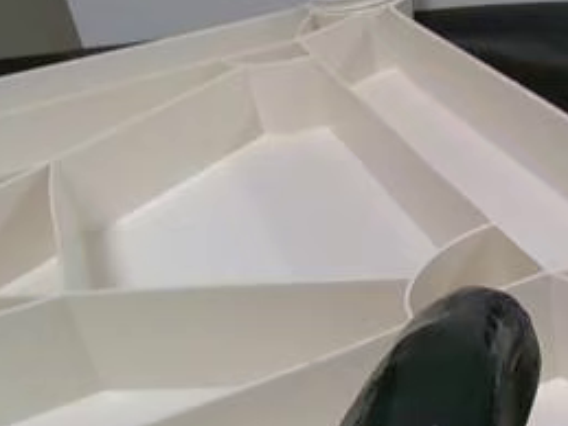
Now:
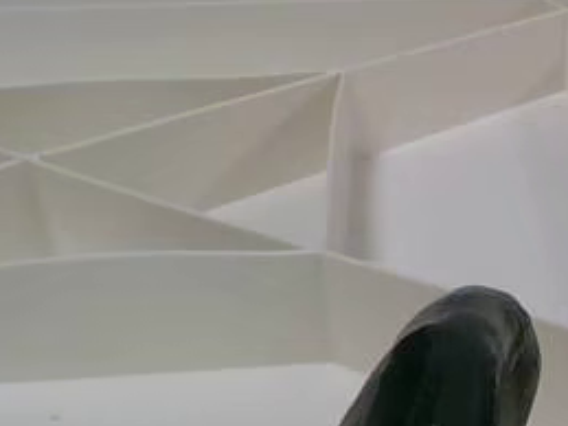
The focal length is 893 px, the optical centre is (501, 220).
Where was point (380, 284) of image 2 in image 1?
[119, 308]
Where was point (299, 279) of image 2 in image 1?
[54, 321]
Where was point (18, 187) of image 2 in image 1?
out of view
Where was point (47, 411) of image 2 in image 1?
out of view
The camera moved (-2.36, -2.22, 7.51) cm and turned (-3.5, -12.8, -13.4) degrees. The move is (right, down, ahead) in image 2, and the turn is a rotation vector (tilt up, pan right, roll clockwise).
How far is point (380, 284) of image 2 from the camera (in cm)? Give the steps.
Match in image 1: (119, 308)
Lens distortion: small
With the camera's turn undone = (119, 308) rotated by (3.5, 12.8, 13.4) degrees = (334, 187)
Parallax in y = 187 - 284 = -97 px
Pixels from centre = 187 - 220 = -33 px
Depth = (focal length * move down - pixels from centre * move ahead) / parallax = (893 * (-2.22) - (-33) * 7.51) / (-97) = (-1982.46 - (-247.83)) / (-97) = -1734.63 / (-97) = 17.9 cm
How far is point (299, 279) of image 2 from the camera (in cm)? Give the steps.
Match in image 1: (54, 321)
Lens distortion: small
With the camera's turn undone = (54, 321) rotated by (3.5, 12.8, 13.4) degrees = (277, 185)
Parallax in y = 185 - 279 = -94 px
Pixels from centre = 185 - 220 = -35 px
Depth = (focal length * move down - pixels from centre * move ahead) / parallax = (893 * (-2.22) - (-35) * 7.51) / (-94) = (-1982.46 - (-262.85)) / (-94) = -1719.61 / (-94) = 18.3 cm
